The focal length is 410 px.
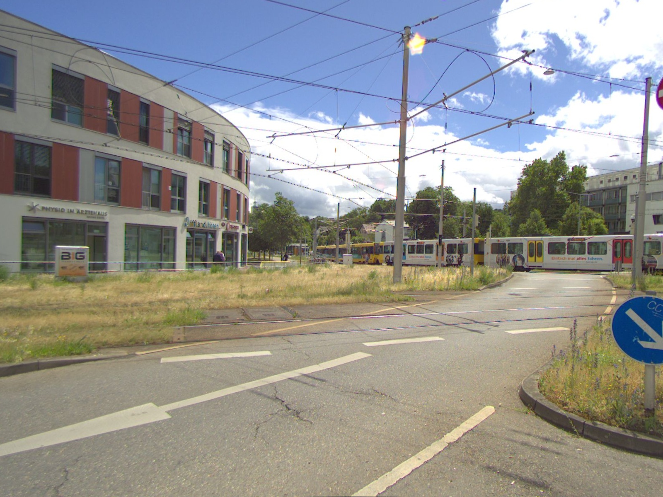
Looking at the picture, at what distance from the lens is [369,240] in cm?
6258

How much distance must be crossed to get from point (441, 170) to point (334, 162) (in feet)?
82.9

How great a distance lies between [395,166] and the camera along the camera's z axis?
16921mm

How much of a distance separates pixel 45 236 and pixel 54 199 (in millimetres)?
1964

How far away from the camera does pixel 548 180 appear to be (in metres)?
73.6

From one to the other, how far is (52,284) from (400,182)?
13449mm

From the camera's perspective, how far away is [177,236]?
1208 inches

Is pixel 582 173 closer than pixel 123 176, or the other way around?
pixel 123 176

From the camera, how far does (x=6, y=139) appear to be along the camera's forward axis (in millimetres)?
21182

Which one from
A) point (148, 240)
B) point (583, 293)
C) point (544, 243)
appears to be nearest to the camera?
point (583, 293)

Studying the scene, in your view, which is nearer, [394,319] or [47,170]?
[394,319]

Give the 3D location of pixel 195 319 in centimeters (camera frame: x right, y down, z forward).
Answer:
(-275, 141, 850)

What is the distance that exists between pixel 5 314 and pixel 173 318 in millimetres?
3265

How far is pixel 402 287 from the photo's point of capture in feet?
49.3

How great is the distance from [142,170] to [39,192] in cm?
687

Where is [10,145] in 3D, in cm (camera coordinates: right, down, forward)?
(-1584, -491, 2131)

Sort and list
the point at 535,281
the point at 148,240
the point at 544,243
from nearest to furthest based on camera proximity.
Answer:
the point at 535,281 < the point at 544,243 < the point at 148,240

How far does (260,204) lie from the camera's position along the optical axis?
6417cm

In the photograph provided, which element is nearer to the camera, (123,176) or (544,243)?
(123,176)

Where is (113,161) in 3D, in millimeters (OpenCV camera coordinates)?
(-13285, -5126, 25975)

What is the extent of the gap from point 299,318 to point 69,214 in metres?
20.6

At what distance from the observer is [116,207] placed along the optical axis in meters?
25.9

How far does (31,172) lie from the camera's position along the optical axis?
22177 mm
